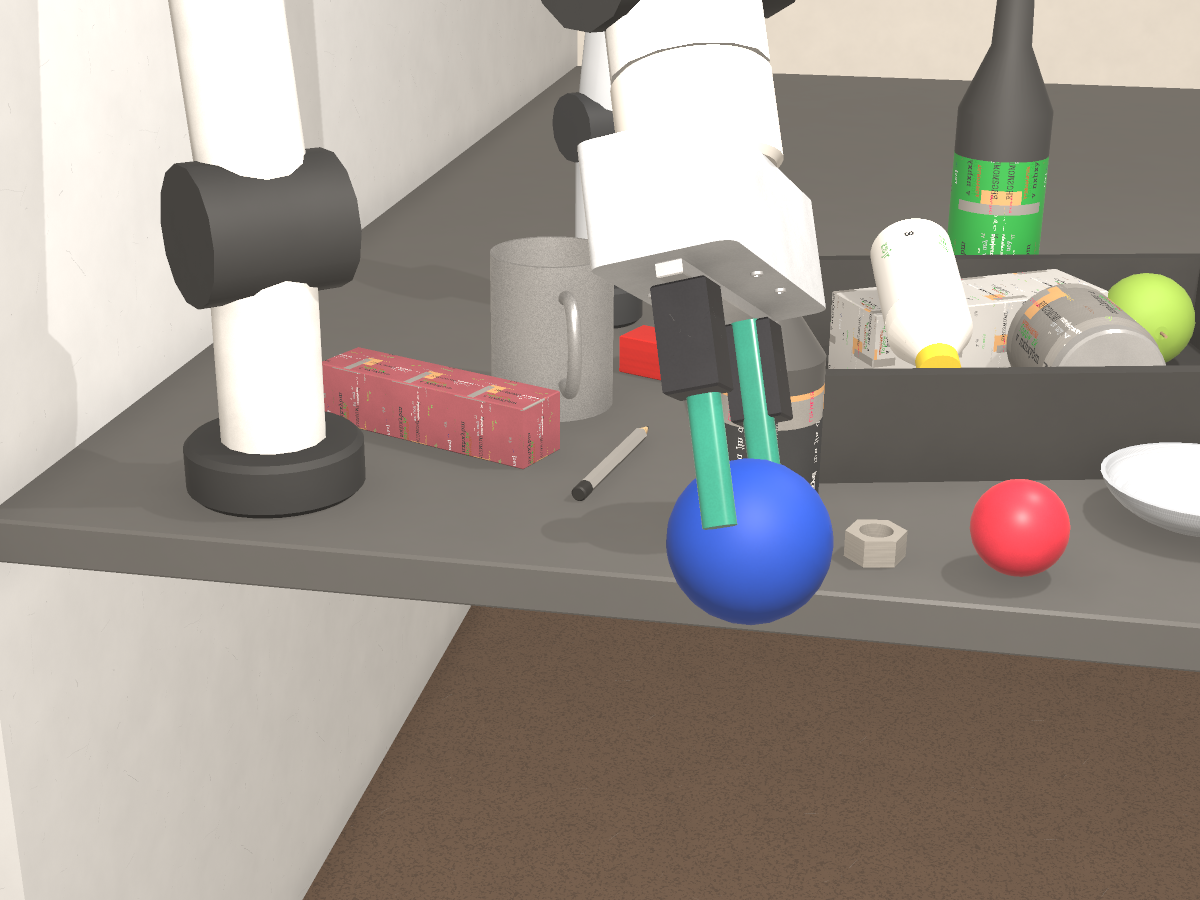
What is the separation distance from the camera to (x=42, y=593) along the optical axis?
1.146 meters

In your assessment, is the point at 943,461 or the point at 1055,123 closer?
the point at 943,461

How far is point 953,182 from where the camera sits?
140.6cm

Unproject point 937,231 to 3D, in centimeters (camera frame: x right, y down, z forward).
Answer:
(24.8, -16.1, 125.3)

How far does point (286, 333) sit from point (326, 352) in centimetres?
33.1

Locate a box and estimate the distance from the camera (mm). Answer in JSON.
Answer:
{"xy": [443, 406], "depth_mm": 1165}

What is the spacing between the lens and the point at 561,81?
264.7 cm

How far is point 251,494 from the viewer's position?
3.464ft

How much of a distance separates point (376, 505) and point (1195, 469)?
53.4cm

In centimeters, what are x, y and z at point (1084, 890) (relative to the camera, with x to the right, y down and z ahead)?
(49.9, 45.3, 175.6)

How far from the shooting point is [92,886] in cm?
125.4

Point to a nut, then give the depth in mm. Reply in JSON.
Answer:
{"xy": [875, 543], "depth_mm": 1000}

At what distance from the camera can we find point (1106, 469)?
1.083m

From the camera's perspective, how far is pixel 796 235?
0.721 meters

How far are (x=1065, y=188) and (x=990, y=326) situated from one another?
76.0cm

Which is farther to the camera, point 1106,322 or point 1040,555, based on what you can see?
point 1106,322

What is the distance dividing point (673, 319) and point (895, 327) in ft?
1.903

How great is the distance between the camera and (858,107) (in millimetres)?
2453

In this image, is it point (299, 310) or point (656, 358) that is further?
point (656, 358)
